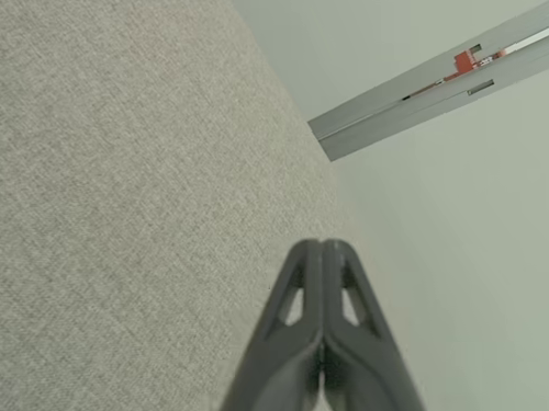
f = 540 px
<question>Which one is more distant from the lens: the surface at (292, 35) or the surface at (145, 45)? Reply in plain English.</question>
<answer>Of the surface at (292, 35) and the surface at (145, 45), the more remote from the camera is the surface at (292, 35).</answer>
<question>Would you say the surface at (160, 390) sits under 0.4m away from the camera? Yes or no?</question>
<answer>yes</answer>
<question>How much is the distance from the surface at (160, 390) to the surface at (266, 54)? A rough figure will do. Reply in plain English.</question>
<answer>Going straight from the surface at (160, 390) to the surface at (266, 54) covers 0.61m.</answer>
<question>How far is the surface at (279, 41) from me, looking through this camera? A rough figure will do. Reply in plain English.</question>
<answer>Relative to the camera, the surface at (279, 41) sits at a depth of 0.73m.</answer>
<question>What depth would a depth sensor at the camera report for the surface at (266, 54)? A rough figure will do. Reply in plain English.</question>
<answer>From the lens, the surface at (266, 54) is about 0.74m away.</answer>
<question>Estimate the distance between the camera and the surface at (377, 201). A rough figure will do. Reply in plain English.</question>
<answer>The image puts the surface at (377, 201) at a depth of 0.81m.</answer>
